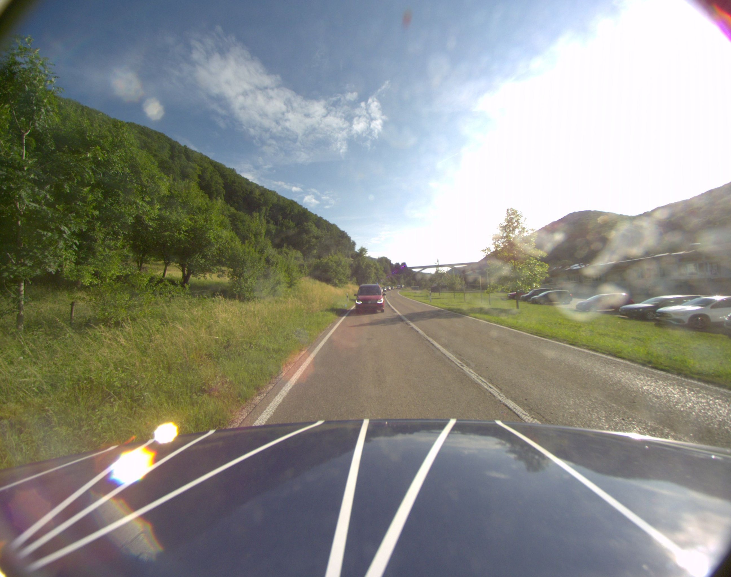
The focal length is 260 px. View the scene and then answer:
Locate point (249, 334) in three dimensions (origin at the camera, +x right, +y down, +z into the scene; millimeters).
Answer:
(-3803, 1380, 8327)

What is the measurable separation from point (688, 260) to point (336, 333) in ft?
150

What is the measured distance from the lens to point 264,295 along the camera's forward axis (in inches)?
587

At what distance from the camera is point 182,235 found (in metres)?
12.9

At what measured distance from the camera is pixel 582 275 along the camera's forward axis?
4944 centimetres

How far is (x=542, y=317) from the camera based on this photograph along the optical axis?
14194 mm

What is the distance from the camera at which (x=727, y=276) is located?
30104 mm

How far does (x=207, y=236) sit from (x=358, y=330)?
29.7ft

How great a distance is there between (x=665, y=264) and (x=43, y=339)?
168 feet

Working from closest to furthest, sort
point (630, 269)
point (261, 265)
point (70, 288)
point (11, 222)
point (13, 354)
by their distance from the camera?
point (13, 354), point (11, 222), point (70, 288), point (261, 265), point (630, 269)

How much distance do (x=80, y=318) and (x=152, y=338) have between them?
335 centimetres

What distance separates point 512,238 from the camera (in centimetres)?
2102

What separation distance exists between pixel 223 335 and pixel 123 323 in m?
2.27

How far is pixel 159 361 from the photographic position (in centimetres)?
514

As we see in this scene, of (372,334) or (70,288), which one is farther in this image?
(70,288)

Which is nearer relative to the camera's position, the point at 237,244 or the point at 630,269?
the point at 237,244

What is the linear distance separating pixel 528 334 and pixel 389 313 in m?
8.77

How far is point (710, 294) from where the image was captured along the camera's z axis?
26.6m

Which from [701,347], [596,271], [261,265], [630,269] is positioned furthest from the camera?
[596,271]

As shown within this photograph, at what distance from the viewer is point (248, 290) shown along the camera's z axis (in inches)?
558

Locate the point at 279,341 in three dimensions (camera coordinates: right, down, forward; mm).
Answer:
(-2588, 1502, 7614)

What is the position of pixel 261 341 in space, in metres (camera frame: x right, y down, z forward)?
(-3.26, 1.55, 7.95)

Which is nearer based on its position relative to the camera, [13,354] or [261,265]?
[13,354]
